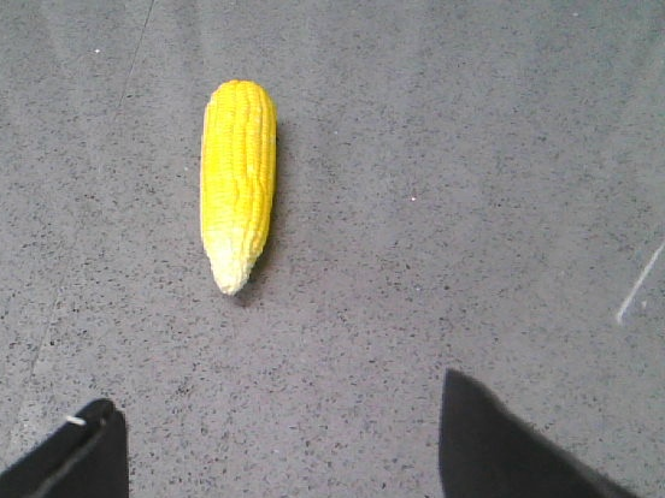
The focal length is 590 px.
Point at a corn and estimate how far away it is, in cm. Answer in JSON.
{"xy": [240, 114], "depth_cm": 40.1}
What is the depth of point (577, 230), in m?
0.39
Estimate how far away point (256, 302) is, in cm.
35.6
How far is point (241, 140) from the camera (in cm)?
38.5
